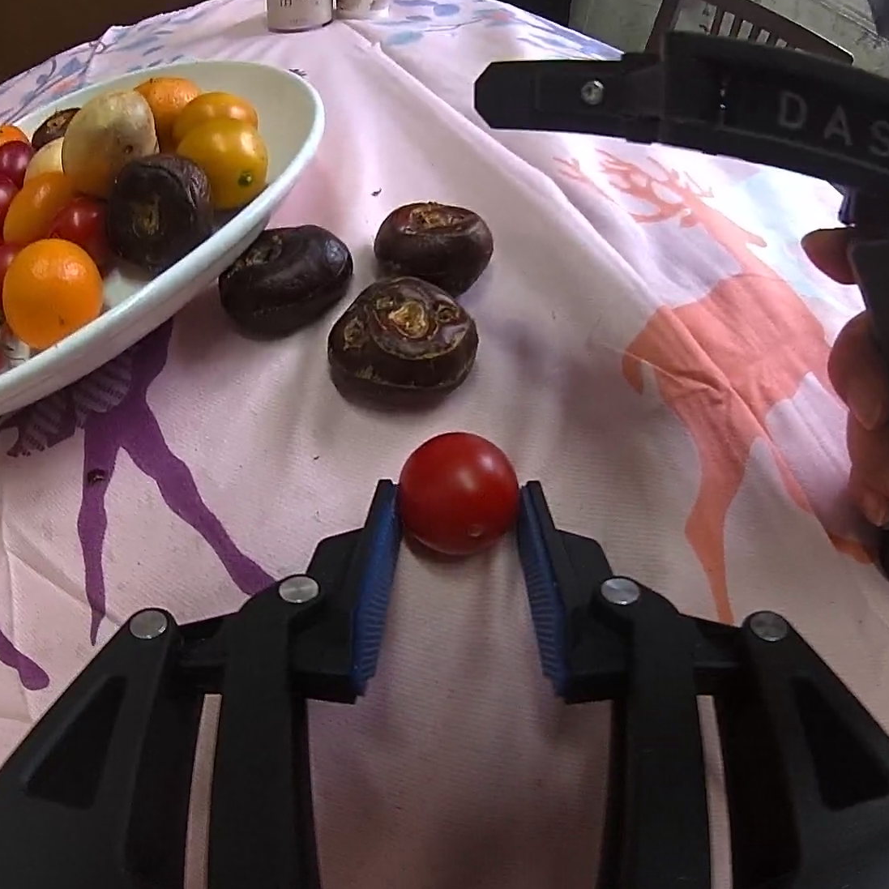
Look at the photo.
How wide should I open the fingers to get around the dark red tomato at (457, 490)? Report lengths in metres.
0.028 metres

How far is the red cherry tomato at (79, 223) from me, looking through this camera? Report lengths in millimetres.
131 millimetres

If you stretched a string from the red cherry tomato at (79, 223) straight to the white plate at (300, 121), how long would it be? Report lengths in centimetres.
9.7 centimetres

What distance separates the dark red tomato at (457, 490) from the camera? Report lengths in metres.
0.108 metres

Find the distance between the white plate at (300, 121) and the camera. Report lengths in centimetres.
17.9 centimetres

